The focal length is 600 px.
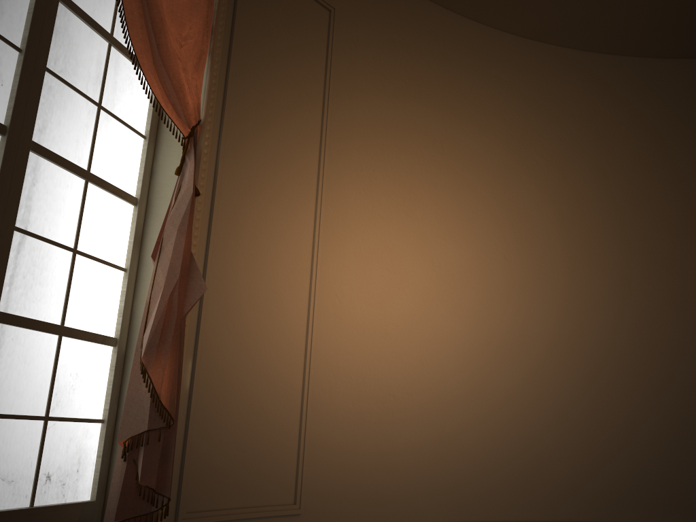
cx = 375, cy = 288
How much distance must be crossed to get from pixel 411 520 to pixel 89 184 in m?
2.35

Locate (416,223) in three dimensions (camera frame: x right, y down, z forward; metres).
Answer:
(0.25, -0.40, 3.72)

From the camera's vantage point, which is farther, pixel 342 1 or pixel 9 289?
pixel 342 1

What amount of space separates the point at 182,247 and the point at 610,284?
298cm

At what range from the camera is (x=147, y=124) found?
2736 mm

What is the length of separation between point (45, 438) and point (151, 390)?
39 centimetres

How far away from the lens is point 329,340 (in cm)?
317

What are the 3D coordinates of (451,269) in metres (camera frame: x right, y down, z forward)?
(0.48, -0.12, 3.80)

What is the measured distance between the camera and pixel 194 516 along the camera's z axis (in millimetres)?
2431

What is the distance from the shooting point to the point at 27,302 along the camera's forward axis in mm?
2113

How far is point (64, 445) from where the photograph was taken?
2.24 meters

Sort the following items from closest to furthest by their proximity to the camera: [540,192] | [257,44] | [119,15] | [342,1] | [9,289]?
1. [9,289]
2. [119,15]
3. [257,44]
4. [342,1]
5. [540,192]

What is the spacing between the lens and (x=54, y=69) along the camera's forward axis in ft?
7.41

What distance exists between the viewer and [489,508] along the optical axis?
3582 mm

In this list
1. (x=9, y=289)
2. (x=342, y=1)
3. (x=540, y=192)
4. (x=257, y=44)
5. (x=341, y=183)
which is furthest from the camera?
(x=540, y=192)

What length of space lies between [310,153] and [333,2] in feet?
3.30

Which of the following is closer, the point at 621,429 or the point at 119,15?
the point at 119,15

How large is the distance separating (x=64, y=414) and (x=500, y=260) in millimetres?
2715

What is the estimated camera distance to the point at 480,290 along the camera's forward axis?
3.87 metres

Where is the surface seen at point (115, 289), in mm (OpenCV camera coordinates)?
(-1084, 4, 2514)

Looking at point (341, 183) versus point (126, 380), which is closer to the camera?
point (126, 380)

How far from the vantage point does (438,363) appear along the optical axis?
11.8 feet

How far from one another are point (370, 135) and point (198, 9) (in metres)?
1.21
